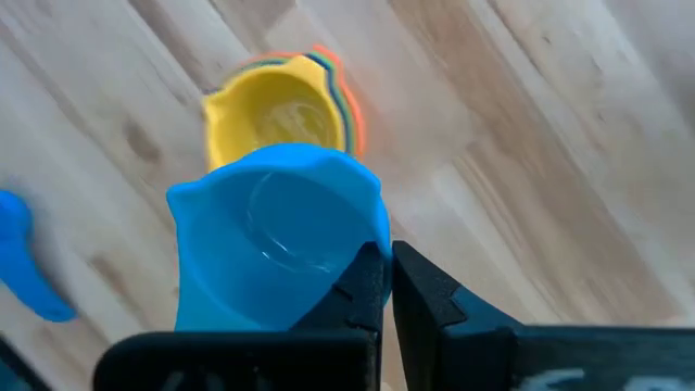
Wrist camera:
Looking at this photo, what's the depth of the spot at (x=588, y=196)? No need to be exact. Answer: Close to 219 mm.
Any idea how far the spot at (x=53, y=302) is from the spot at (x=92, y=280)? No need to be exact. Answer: Roughly 36 mm.
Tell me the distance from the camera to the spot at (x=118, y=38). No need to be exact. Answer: That's 246 mm.
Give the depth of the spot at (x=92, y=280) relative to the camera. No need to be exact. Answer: I'd say 299 mm.
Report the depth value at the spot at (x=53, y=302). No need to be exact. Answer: It's 296 mm away.
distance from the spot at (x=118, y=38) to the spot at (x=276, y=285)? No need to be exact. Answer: Roughly 232 mm.
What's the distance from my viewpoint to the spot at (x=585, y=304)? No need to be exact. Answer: It's 235 mm away.
